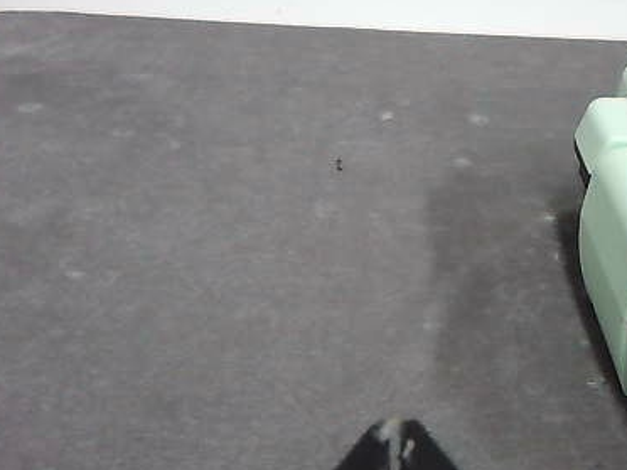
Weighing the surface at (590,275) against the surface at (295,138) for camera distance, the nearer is the surface at (590,275).
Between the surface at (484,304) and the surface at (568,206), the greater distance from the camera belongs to the surface at (568,206).
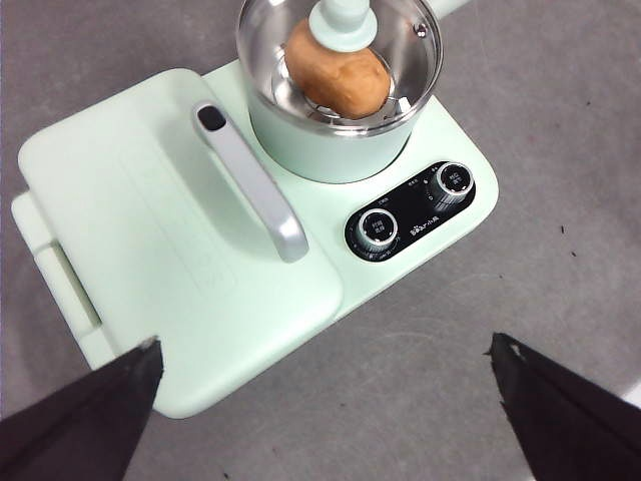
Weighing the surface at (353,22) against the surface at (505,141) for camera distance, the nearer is the surface at (353,22).
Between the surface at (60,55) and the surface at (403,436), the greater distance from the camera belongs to the surface at (60,55).
